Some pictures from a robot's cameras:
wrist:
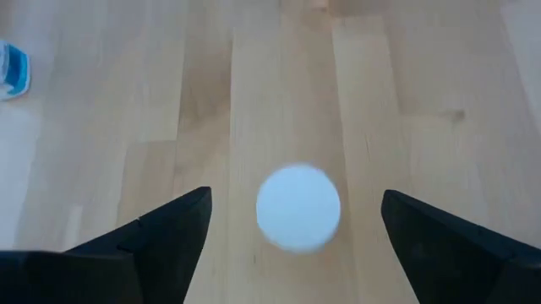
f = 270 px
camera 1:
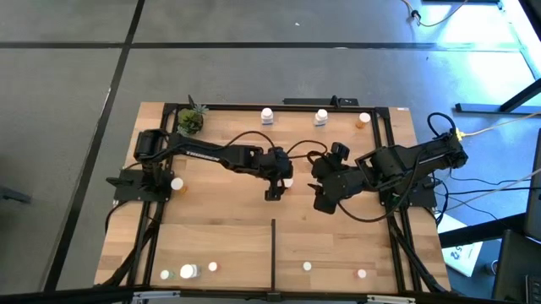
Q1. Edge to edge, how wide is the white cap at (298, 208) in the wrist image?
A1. 44 mm

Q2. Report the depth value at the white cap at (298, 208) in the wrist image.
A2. 144 mm

